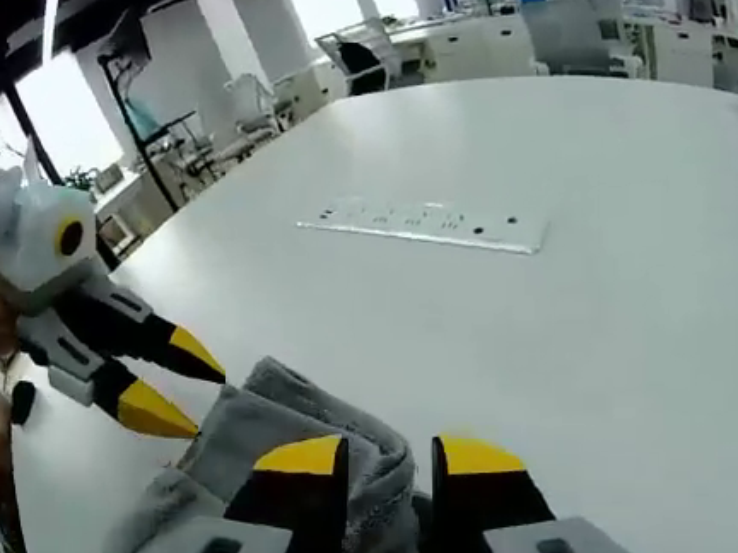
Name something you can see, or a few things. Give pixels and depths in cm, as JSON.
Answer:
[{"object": "power strip", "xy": [431, 224], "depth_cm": 35.6}, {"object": "towel", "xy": [263, 396], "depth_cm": 21.0}]

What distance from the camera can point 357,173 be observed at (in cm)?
51.9

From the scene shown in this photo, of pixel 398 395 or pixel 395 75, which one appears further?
pixel 395 75

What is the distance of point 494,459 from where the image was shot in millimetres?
85

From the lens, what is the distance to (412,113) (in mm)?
671

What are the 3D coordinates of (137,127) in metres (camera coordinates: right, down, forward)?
(-1.247, -0.798, 1.522)

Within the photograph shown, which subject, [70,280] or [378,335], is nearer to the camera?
[70,280]

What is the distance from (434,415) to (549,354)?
8.3cm

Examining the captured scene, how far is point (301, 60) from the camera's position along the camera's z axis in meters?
3.99

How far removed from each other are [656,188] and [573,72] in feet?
6.18

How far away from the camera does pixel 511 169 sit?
387 millimetres

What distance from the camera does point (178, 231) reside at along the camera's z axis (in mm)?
636

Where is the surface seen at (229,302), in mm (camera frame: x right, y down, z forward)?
(-152, 29, 374)

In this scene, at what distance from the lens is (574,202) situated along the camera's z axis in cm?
30.6

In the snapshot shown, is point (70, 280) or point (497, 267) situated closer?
point (70, 280)

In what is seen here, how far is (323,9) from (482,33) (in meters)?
3.86

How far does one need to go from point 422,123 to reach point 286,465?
621 mm

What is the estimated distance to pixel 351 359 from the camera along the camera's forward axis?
0.858ft
